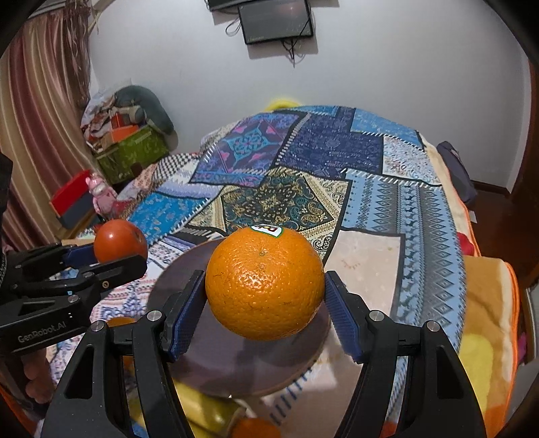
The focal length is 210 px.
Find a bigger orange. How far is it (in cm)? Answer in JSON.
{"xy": [264, 276], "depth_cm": 9.0}
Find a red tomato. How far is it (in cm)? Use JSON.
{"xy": [118, 239], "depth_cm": 12.2}
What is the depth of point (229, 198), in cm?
37.9
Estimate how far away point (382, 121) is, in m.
0.442
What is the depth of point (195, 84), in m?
1.149
